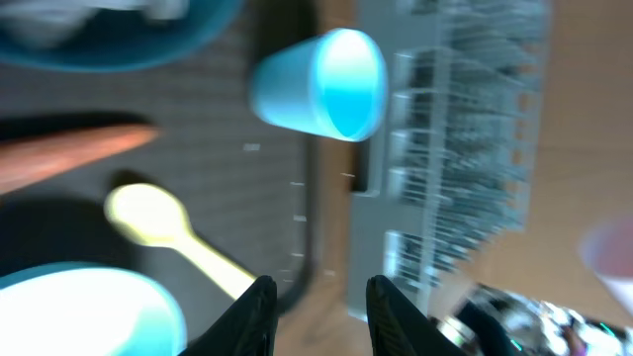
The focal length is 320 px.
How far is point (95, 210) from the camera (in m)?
0.192
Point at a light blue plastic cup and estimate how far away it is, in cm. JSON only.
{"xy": [307, 109], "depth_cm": 21.4}
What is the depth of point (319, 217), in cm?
34.7
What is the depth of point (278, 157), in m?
0.295
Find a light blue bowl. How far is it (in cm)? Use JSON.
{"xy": [120, 44], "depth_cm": 16.9}
